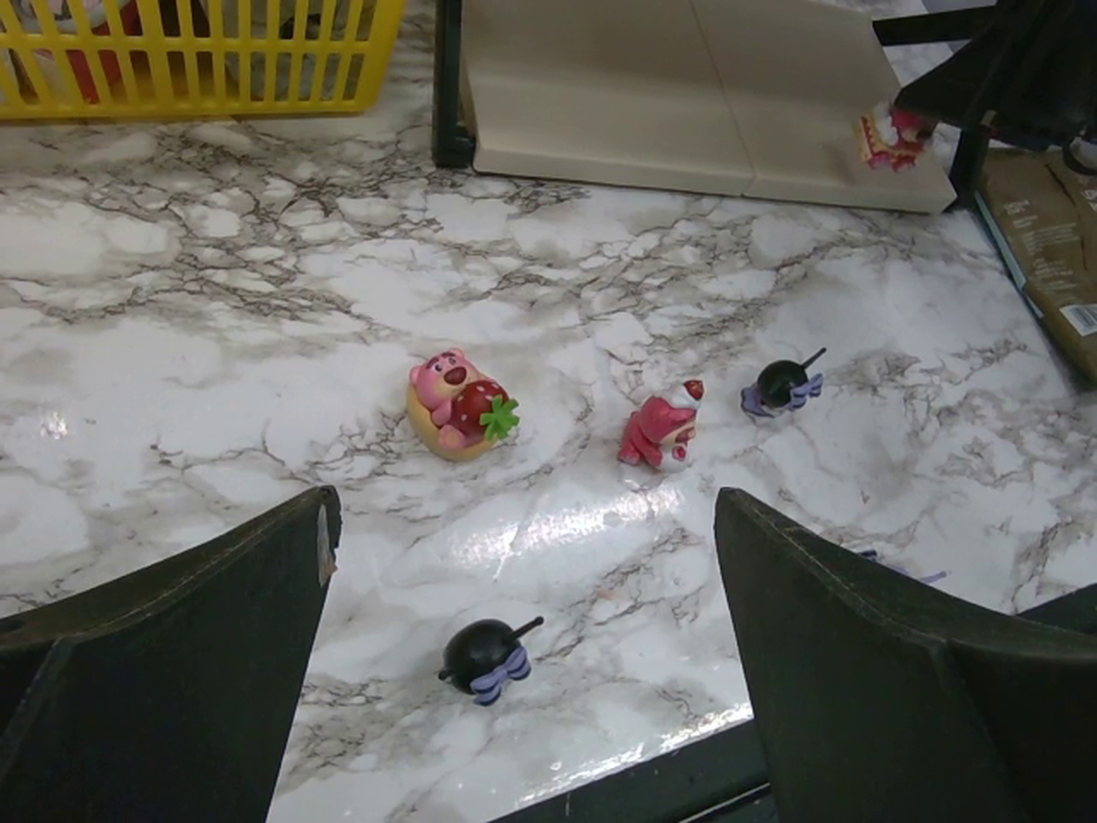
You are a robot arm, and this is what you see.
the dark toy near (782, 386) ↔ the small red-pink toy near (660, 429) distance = 10.1cm
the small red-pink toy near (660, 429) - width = 4.0cm
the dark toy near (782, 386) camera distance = 43.8cm
